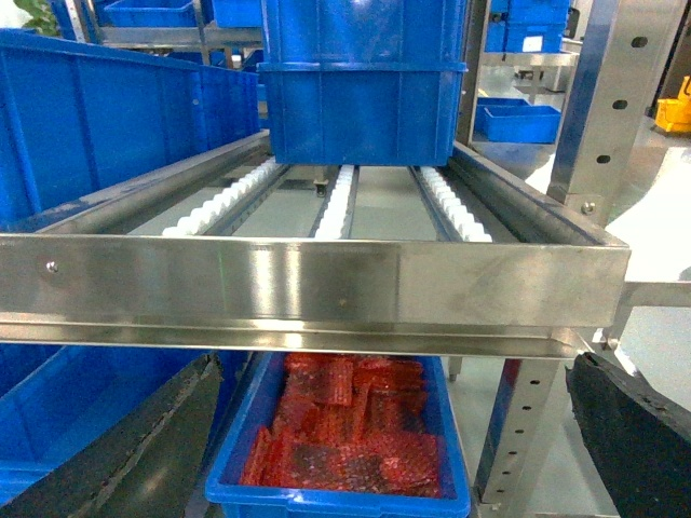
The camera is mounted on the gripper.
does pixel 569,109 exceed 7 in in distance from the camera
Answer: Yes
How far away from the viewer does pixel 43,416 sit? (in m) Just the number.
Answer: 0.801
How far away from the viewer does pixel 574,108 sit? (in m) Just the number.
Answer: 0.403
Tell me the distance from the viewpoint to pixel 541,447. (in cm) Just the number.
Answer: 68.9
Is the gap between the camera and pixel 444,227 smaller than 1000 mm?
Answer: Yes
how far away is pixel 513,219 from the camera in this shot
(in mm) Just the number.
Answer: 498
